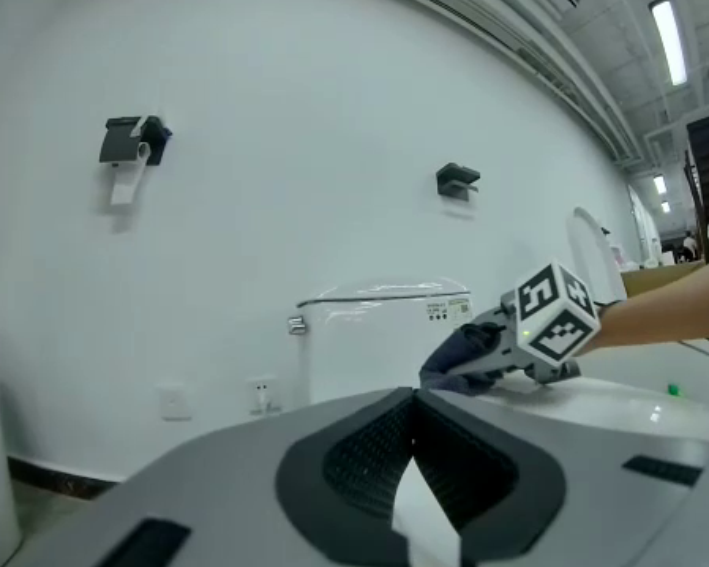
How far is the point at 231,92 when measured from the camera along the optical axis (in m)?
0.654

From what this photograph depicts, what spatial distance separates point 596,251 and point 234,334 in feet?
4.862

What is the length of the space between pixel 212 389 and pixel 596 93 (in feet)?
11.653

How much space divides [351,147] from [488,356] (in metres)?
0.782

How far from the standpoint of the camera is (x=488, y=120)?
3.382 ft

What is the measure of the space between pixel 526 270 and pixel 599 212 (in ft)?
5.549

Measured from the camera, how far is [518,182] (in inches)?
41.22

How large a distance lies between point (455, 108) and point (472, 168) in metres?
0.358

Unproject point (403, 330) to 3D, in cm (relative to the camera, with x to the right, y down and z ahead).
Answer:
(9.0, 9.0, 43.9)

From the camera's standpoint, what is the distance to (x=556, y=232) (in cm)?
113.1

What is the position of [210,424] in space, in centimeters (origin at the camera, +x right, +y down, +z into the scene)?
(-40.2, 37.3, 57.5)

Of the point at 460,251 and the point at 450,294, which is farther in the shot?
the point at 460,251

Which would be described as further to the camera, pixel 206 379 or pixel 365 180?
pixel 365 180

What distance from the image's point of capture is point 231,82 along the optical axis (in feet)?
2.146

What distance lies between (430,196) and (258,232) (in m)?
0.617

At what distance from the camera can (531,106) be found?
125.3 centimetres

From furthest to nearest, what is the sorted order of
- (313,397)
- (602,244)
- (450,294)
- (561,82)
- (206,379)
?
(561,82), (602,244), (206,379), (450,294), (313,397)

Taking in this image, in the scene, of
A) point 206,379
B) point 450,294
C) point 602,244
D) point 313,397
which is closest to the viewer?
point 313,397

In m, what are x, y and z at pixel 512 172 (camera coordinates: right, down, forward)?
(0.840, -0.617, 1.040)

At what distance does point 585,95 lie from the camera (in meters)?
1.234

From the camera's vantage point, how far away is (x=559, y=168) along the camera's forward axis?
126.6cm

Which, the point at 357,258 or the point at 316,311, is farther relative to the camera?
the point at 357,258

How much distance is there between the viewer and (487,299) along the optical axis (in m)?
0.885
